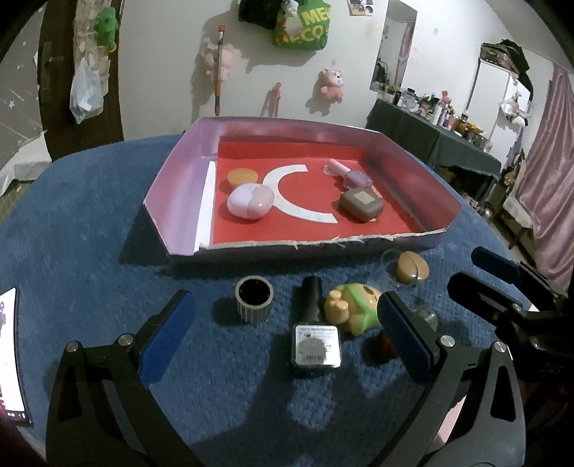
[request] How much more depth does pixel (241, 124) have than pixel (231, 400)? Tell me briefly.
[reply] by 7.9 inches
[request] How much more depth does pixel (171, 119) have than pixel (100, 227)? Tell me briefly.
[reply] by 39.9 inches
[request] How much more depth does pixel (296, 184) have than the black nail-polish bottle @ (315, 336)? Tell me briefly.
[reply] by 6.6 inches
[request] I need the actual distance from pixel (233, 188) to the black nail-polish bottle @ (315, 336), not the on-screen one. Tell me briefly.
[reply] Roughly 7.7 inches in a straight line.
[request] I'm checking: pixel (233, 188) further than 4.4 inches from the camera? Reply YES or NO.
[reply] YES.
